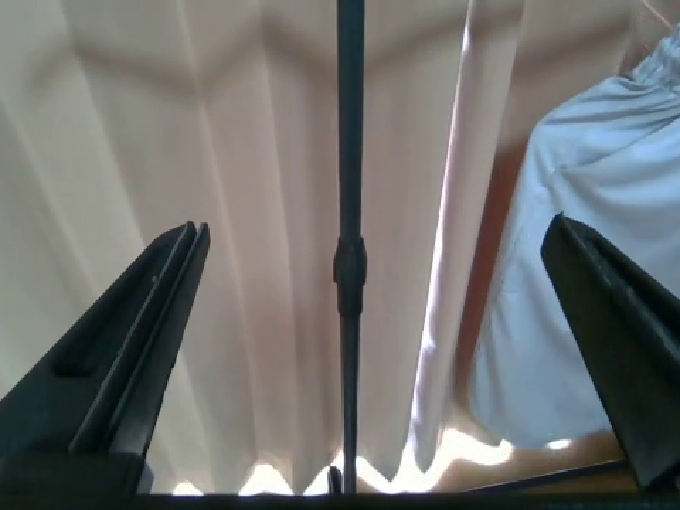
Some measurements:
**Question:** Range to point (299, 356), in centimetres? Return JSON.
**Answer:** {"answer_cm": 78.6}

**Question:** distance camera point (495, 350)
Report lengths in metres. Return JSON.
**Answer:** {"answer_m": 0.728}

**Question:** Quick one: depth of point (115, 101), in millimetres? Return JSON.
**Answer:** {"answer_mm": 467}

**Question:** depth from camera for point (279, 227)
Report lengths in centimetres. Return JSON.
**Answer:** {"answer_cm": 61.1}

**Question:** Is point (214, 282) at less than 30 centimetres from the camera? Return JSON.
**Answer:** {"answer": false}

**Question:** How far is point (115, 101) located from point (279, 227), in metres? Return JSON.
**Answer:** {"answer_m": 0.239}

